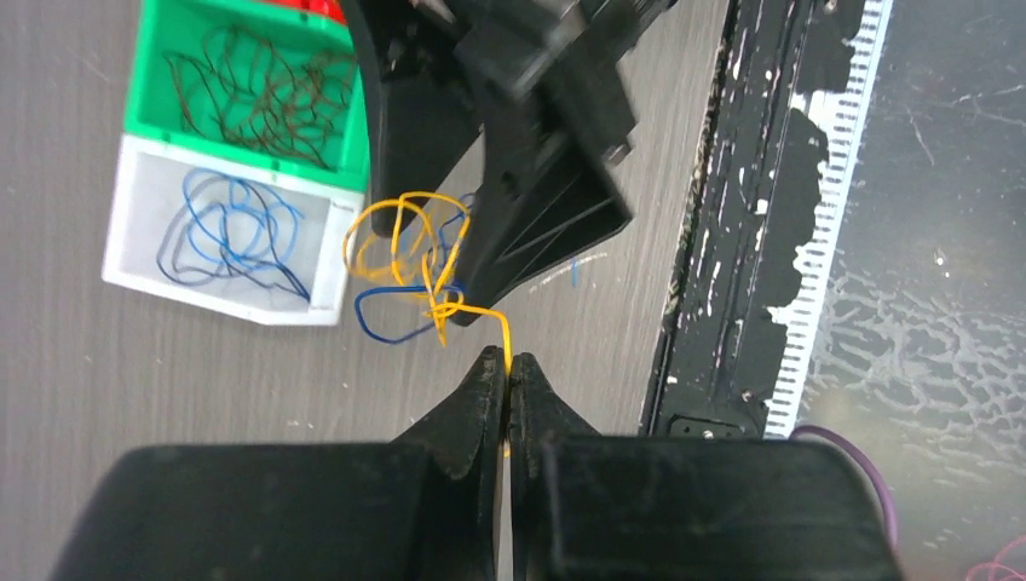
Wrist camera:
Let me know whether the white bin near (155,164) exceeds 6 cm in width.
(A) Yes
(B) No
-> (A) Yes
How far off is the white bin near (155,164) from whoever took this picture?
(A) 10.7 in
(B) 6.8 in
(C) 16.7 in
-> (C) 16.7 in
